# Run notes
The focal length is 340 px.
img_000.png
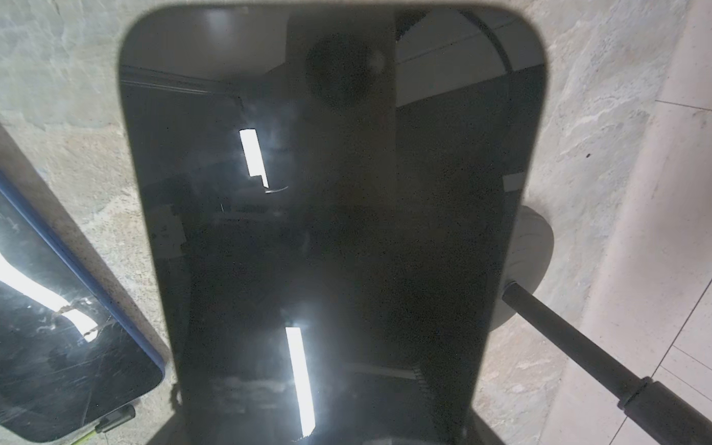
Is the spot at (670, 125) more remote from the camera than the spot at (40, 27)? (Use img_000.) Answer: yes
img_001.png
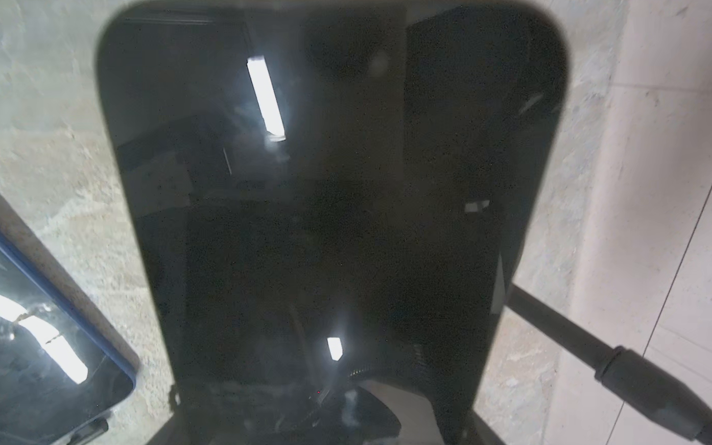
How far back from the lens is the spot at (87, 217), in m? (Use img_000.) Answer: 0.129 metres
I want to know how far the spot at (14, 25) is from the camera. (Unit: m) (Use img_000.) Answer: 0.096 metres
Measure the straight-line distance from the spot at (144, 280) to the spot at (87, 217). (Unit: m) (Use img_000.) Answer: 0.037 metres
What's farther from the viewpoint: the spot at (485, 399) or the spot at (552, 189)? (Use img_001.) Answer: the spot at (485, 399)
